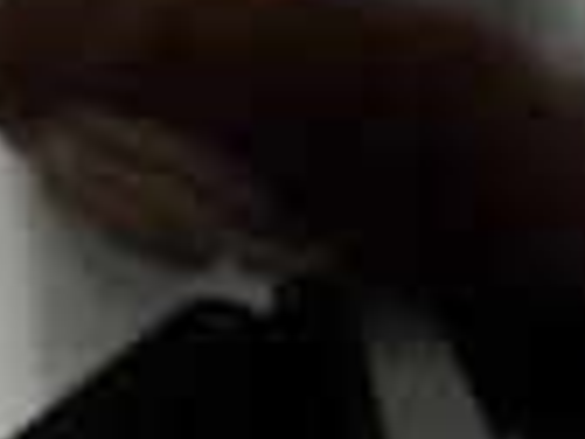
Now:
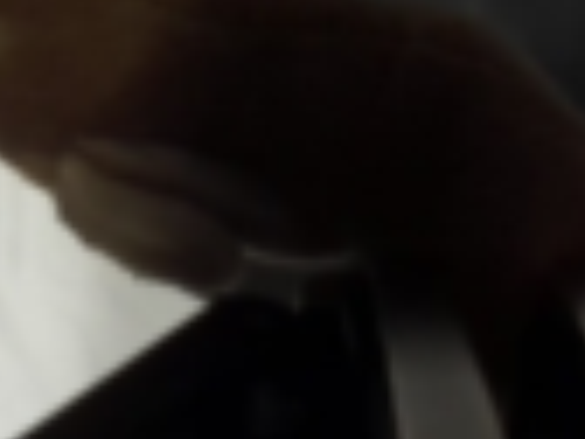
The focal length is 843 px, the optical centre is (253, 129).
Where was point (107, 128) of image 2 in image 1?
moved
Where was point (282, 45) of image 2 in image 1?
moved
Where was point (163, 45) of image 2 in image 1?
moved
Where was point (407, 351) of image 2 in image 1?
on the gripper
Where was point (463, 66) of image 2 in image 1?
on the gripper
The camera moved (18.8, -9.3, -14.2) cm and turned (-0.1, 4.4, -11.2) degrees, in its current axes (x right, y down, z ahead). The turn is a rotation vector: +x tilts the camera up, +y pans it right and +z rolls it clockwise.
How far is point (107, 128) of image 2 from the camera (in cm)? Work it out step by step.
Same point in image 1: it moved, so can't triangulate
Depth ~ 11.4 cm
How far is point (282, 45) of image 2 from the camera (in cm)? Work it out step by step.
Same point in image 1: it moved, so can't triangulate
Depth ~ 11.2 cm
